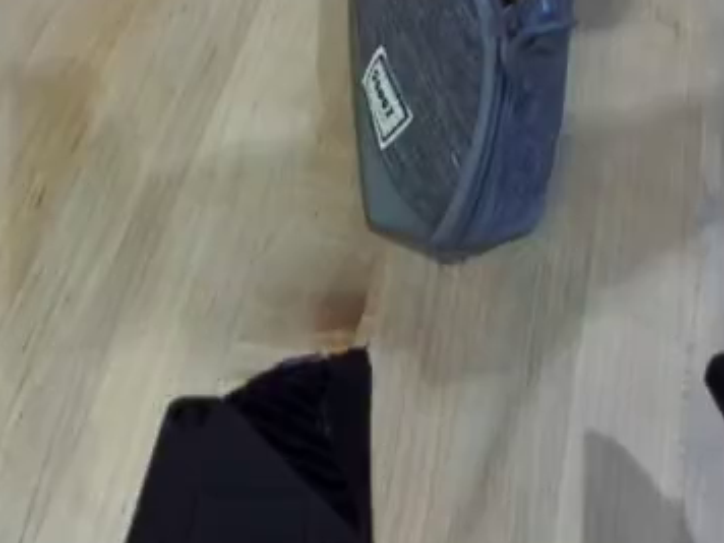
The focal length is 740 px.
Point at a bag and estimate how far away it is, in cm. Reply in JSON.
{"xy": [458, 47], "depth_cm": 26.3}
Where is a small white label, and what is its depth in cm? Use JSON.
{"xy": [391, 114], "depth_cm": 29.6}
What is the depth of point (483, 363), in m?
0.304
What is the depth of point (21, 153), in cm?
32.4
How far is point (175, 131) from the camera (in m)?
0.336
